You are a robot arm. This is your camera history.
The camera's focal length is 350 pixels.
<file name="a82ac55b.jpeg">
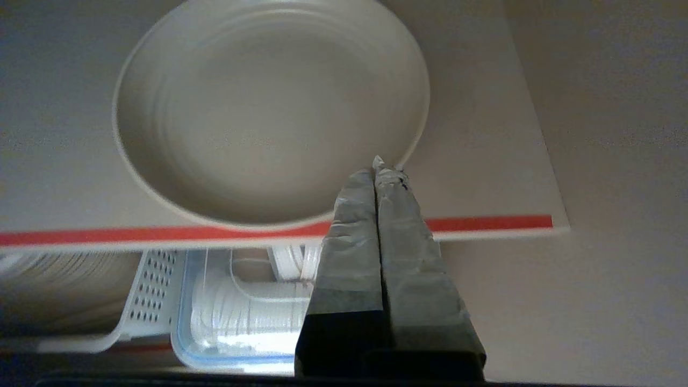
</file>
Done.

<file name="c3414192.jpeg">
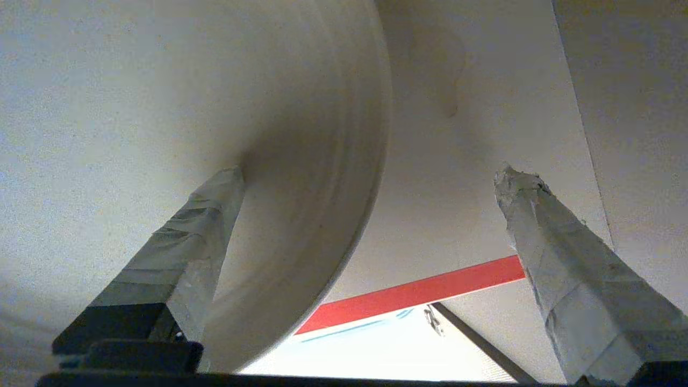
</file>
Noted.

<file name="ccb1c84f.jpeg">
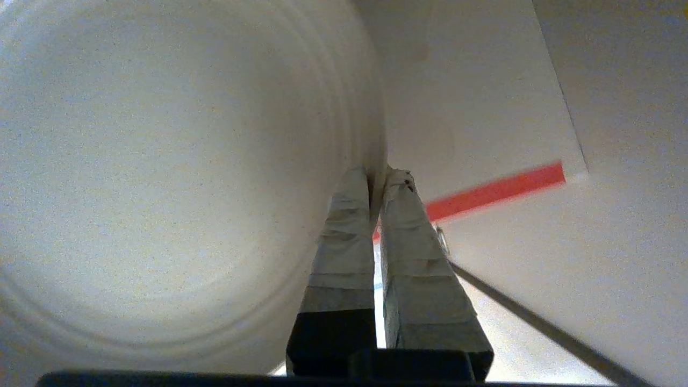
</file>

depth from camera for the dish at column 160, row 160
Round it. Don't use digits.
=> sixteen centimetres
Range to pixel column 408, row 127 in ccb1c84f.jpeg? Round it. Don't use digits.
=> sixteen centimetres
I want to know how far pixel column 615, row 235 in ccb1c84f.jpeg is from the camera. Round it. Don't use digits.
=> fifteen centimetres
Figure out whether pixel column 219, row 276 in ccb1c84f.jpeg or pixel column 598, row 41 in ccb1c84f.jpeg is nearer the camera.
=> pixel column 598, row 41 in ccb1c84f.jpeg
